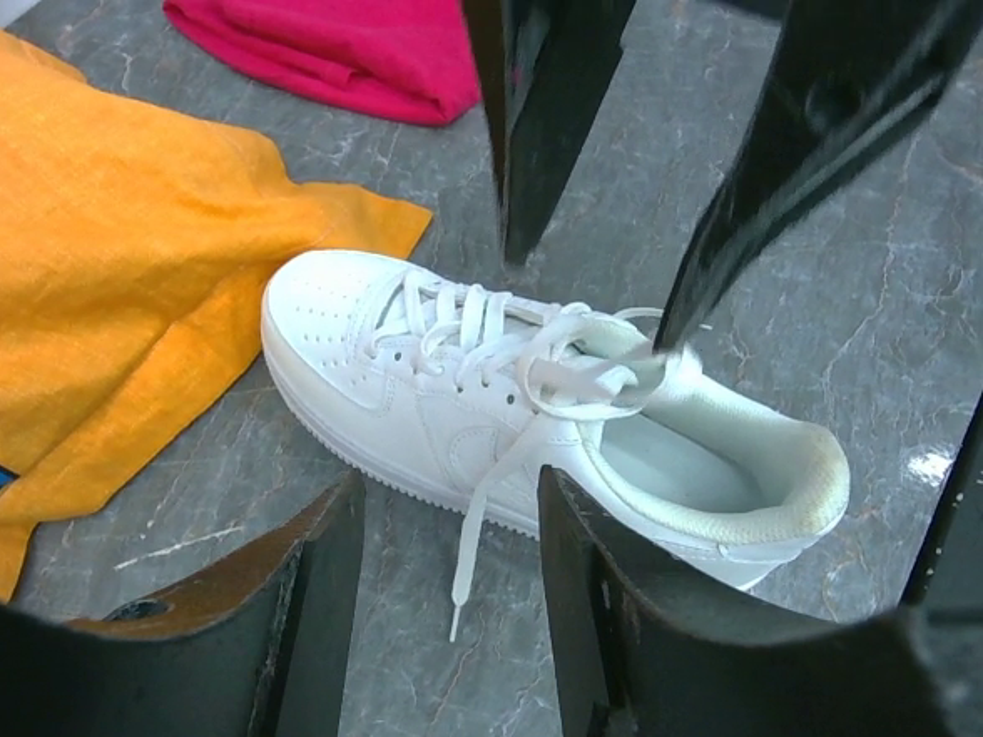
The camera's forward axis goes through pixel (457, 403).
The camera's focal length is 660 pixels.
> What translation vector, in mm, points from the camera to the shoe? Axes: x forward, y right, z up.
[273, -3, 6]
